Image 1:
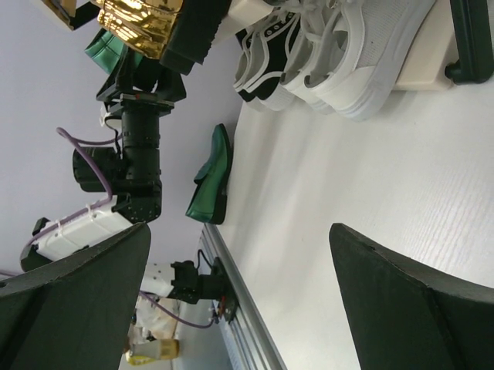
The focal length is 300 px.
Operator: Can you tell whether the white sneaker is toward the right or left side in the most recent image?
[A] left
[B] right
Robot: B
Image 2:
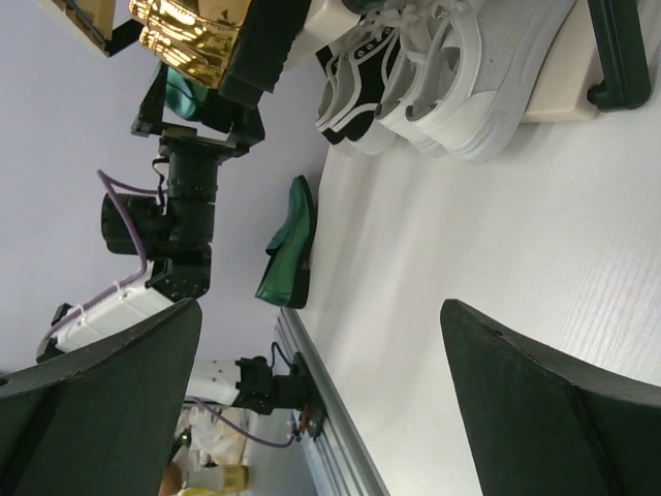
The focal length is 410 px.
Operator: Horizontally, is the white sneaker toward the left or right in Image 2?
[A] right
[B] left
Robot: A
